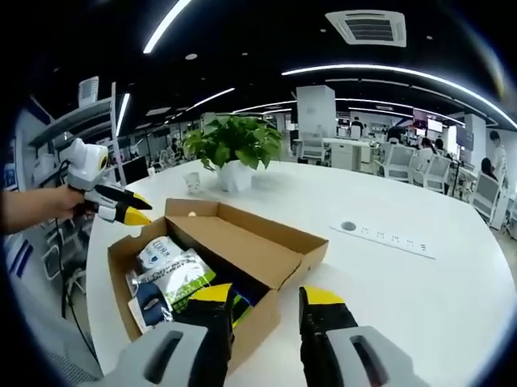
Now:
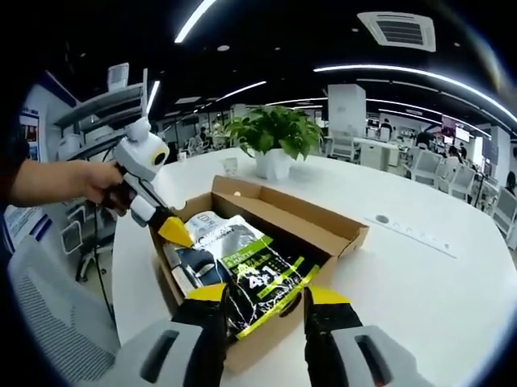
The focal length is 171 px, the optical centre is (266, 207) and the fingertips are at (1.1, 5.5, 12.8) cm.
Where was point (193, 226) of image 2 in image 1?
[147, 254]
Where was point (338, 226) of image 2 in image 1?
[294, 242]
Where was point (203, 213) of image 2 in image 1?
[158, 239]
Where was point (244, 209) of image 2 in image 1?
[193, 237]
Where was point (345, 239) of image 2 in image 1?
[300, 257]
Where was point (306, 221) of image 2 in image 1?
[262, 238]
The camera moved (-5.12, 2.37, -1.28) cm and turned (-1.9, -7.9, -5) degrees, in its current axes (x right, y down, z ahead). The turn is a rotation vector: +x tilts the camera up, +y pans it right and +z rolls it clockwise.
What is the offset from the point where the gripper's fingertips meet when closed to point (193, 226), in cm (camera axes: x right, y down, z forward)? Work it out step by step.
In image 1: (147, 254)
Lens distortion: too large to triangulate
Estimated depth ~ 29.0 cm
Right of the camera ~ -13.2 cm
Down from the camera ~ 3.4 cm
From the fingertips = (right, down, depth) - fingertips = (-13.2, 3.4, 29.0) - (1.1, 5.5, 12.8) = (-14.3, -2.1, 16.2) cm
Between the fingers? no
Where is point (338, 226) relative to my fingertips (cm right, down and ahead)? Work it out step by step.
In image 1: (294, 242)
Lens distortion: too large to triangulate
Estimated depth ~ 31.3 cm
Right of the camera ~ 14.1 cm
Down from the camera ~ 3.9 cm
From the fingertips = (right, down, depth) - fingertips = (14.1, 3.9, 31.3) - (1.1, 5.5, 12.8) = (13.0, -1.6, 18.5) cm
Between the fingers? no
